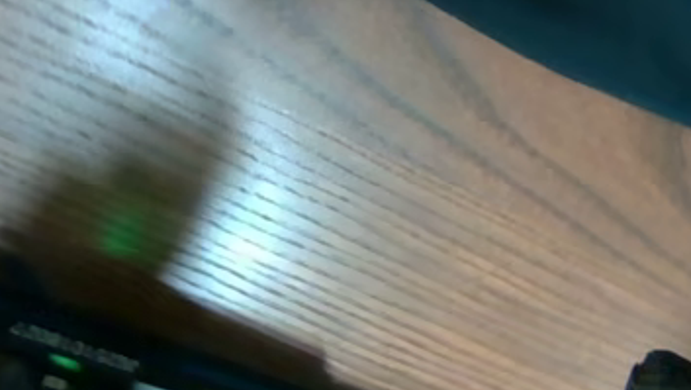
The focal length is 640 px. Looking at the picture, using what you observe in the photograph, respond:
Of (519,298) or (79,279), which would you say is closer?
(79,279)

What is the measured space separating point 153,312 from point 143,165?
6.3cm

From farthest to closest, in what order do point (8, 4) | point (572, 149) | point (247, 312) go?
point (247, 312), point (572, 149), point (8, 4)

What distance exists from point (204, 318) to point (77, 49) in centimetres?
11.0

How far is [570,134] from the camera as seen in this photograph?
21.7 cm

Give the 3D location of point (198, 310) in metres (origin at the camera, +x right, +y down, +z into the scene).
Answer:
(-0.056, 0.043, 0.242)

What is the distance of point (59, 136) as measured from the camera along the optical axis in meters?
0.20

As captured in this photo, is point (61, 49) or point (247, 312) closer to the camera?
point (61, 49)

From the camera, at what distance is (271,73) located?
197mm

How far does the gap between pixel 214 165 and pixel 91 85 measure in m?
0.05

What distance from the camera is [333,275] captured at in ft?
0.78

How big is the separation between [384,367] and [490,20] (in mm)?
148

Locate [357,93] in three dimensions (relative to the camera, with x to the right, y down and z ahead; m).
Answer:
(0.004, -0.033, 0.202)

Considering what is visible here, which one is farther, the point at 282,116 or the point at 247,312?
the point at 247,312

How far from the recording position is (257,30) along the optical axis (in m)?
0.19

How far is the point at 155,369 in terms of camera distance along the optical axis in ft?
0.75

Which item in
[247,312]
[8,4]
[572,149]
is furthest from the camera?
[247,312]

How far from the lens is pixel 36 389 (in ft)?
0.70

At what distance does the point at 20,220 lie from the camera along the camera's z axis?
216 millimetres

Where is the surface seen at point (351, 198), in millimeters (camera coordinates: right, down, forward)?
(2, 1, 223)

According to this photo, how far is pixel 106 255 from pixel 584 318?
0.19 metres

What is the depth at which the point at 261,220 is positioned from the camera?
0.22 meters

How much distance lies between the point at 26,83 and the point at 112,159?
35mm
